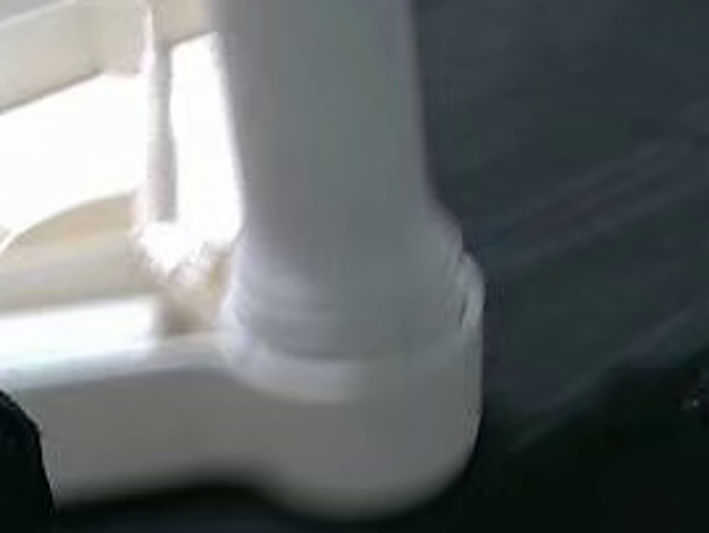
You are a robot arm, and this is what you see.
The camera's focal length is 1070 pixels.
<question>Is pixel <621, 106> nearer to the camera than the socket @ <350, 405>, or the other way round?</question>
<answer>The socket @ <350, 405></answer>
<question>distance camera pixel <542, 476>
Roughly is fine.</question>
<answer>Roughly 23 cm</answer>
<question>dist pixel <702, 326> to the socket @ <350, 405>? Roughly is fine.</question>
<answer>Roughly 10 cm</answer>
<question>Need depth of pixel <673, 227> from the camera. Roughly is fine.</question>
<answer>Roughly 30 cm</answer>
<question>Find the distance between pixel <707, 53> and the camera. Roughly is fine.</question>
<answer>Roughly 41 cm</answer>
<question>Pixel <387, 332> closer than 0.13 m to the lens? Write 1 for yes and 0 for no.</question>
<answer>0</answer>
